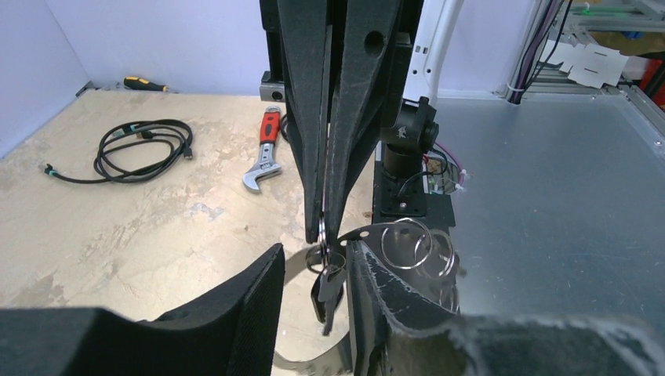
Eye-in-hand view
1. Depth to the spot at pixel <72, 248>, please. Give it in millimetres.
489 mm.
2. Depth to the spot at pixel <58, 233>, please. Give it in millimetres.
510 mm.
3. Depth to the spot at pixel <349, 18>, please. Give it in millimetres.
125 mm.
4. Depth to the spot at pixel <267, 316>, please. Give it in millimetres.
107 mm.
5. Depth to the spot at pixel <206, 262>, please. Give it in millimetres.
470 mm.
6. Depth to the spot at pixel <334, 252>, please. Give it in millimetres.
142 mm.
